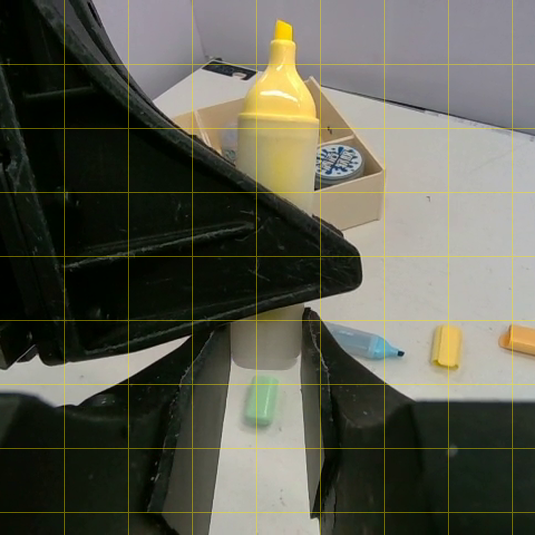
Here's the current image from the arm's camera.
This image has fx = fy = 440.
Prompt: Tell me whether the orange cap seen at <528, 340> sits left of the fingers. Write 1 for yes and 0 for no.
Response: 0

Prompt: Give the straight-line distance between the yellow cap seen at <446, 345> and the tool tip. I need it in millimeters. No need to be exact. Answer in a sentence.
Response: That's about 286 millimeters.

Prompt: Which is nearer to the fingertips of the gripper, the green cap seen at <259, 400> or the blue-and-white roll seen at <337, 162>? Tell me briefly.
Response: Nearer: the green cap

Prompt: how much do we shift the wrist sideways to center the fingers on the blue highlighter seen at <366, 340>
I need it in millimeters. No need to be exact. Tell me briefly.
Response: Estimate: 81 millimeters right.

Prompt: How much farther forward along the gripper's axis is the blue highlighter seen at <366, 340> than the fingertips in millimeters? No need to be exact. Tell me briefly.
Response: Around 126 millimeters forward.

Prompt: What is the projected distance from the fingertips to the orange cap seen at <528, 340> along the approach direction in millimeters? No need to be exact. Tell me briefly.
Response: About 115 millimeters.

